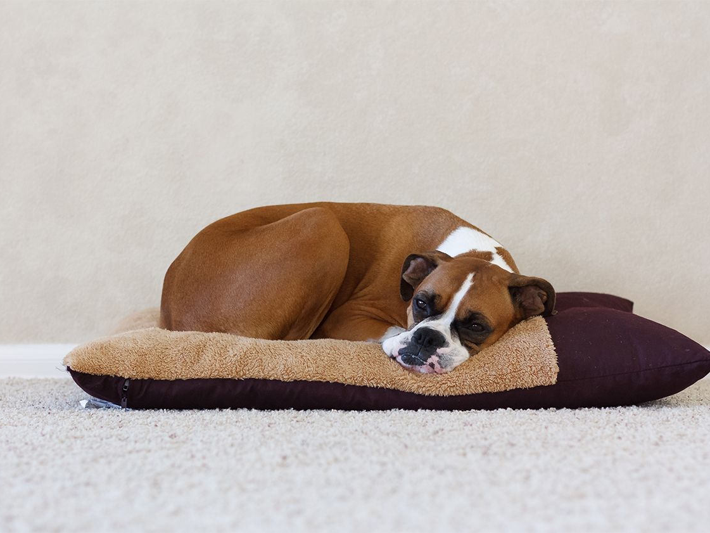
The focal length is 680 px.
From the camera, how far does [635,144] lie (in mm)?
3686

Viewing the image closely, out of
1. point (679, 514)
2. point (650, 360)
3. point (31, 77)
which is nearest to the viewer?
point (679, 514)

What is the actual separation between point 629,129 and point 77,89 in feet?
9.68

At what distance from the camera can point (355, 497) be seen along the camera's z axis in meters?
1.37

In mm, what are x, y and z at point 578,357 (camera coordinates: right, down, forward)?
(768, 313, 2331)

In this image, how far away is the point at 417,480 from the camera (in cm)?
147

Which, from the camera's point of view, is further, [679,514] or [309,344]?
[309,344]

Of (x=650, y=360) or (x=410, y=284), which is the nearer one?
(x=650, y=360)

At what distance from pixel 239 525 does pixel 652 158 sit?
3242 millimetres

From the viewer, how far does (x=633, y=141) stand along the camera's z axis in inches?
145

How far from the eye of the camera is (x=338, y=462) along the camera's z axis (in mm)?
1602

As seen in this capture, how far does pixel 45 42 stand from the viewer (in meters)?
3.51

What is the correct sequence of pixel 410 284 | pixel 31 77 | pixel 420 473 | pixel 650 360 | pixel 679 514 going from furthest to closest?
pixel 31 77 → pixel 410 284 → pixel 650 360 → pixel 420 473 → pixel 679 514

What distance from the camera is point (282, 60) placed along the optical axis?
11.8 feet

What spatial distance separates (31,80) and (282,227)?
5.66ft

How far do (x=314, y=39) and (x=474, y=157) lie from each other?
41.7 inches

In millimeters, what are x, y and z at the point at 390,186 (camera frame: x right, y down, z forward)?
(190, -428, 3632)

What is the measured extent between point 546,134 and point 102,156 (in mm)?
2366

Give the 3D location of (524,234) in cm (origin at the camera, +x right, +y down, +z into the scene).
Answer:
(92, -18, 368)

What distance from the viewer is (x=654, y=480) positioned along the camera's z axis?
4.81 feet

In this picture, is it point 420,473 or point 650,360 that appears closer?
point 420,473

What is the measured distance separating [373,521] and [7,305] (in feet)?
9.72

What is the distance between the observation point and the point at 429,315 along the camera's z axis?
2.54 m
